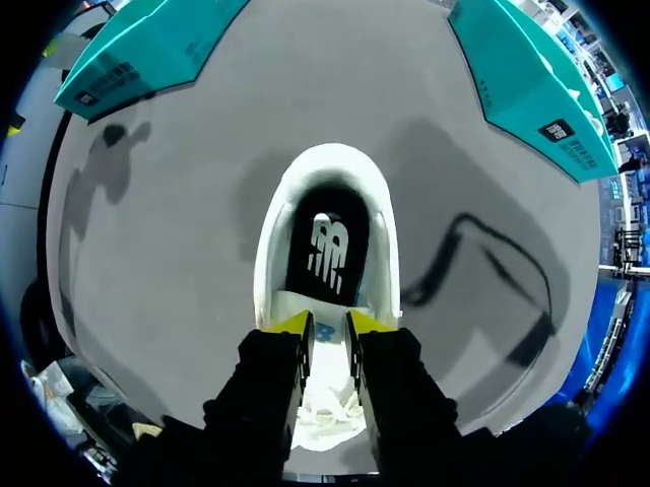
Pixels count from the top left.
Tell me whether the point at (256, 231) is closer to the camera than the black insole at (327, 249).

no

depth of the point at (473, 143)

20.9 centimeters or so.

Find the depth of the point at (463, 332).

It's 20.3 centimeters away.

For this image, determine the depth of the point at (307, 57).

Estimated at 20.5 centimeters.

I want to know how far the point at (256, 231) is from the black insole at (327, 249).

Approximately 8.2 centimeters.

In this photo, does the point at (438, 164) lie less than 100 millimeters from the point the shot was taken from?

no

